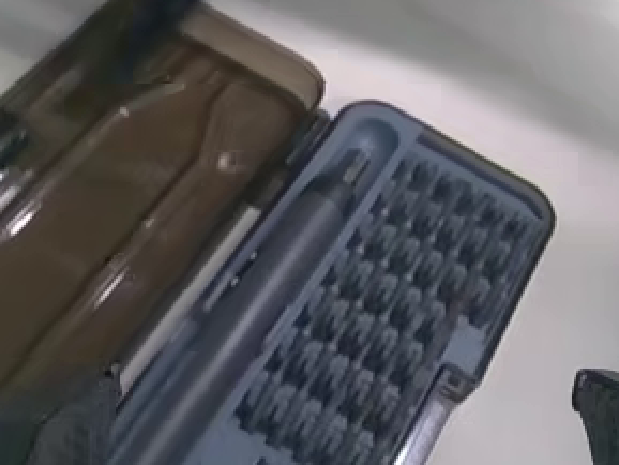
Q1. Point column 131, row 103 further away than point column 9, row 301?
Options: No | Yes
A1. Yes

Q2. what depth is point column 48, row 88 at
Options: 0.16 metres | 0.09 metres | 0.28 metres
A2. 0.28 metres

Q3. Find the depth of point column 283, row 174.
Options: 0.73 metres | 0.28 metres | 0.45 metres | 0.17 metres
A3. 0.28 metres

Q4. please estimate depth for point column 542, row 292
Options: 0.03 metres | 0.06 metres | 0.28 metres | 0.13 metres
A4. 0.28 metres

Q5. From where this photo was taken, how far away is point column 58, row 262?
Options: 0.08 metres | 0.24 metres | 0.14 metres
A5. 0.24 metres

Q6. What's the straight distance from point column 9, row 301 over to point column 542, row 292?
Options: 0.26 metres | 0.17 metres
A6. 0.17 metres

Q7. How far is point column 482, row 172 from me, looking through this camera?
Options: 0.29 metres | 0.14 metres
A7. 0.29 metres

